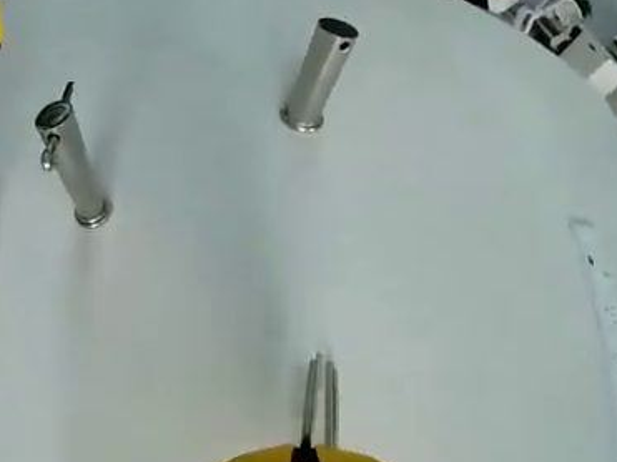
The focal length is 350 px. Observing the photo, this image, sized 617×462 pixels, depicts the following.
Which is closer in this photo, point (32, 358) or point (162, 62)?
point (32, 358)

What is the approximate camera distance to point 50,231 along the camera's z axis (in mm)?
130

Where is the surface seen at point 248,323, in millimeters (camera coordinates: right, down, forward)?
(-24, 37, 138)

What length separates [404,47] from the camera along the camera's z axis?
0.290 metres

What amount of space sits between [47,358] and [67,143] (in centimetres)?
8.5

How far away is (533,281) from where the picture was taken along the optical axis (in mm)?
202

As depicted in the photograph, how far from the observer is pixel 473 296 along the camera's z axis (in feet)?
0.588

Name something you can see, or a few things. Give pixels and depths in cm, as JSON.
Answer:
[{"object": "loose cotter pin", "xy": [318, 394], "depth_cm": 13.2}]

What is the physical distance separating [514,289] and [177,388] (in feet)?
0.648

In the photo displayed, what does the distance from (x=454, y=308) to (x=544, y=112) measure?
34.3 cm

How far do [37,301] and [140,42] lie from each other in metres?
0.187

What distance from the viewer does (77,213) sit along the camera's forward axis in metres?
0.133

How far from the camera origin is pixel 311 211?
17.2cm

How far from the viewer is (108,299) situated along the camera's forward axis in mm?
125

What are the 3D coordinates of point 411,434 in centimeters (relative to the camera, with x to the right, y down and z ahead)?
(4.8, 9.0, 13.5)

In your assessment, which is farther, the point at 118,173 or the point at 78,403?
the point at 118,173

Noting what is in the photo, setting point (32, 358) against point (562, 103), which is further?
point (562, 103)

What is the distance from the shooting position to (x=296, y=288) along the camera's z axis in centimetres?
15.1
